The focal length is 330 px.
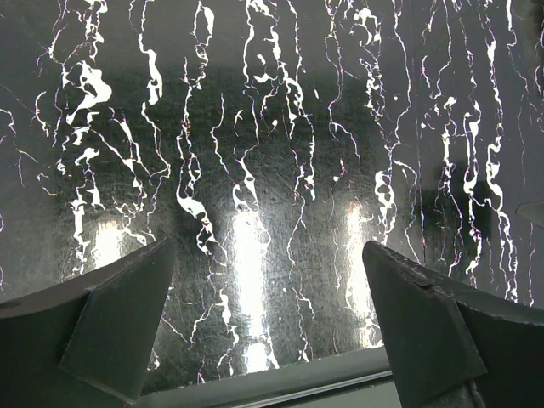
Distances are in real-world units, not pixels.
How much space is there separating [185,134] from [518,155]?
435mm

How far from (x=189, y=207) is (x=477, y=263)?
36.4 centimetres

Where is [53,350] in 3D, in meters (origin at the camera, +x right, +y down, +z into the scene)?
(-0.044, 0.029, 0.066)

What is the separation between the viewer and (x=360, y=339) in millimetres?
374

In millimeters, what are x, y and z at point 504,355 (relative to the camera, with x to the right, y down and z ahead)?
(44, 28, 63)

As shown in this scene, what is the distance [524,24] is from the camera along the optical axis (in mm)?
452

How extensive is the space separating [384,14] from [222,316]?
1.278 feet

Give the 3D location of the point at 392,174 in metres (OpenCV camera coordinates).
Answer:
(0.139, -0.038, 0.388)

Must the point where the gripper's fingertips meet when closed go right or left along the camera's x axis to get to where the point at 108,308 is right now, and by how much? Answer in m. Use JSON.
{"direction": "left", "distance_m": 0.042}

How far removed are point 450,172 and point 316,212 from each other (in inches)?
7.47

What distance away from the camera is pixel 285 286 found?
349 millimetres

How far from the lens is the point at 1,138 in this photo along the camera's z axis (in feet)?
0.918

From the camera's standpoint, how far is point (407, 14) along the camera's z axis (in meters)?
0.398

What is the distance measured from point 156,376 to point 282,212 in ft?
0.657

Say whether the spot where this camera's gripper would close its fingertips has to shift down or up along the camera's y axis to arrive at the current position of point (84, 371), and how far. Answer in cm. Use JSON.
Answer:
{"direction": "down", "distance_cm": 2.0}

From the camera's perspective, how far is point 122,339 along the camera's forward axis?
98 mm

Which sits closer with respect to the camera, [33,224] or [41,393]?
[41,393]

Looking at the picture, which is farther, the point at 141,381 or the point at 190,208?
the point at 190,208

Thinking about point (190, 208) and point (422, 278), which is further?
point (190, 208)

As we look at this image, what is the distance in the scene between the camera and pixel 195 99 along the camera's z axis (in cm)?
32.6

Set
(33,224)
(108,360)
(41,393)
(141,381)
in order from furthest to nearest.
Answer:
1. (33,224)
2. (141,381)
3. (108,360)
4. (41,393)

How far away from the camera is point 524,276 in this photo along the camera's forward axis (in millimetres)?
445

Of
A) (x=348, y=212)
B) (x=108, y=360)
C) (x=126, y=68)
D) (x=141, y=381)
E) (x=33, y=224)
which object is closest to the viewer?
(x=108, y=360)

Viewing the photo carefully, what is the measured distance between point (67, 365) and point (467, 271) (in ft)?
1.496

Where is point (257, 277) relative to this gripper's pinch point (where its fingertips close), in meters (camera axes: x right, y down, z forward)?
(-0.014, 0.053, 0.192)

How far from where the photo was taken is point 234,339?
0.333 m

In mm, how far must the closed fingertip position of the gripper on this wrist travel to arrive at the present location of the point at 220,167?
198
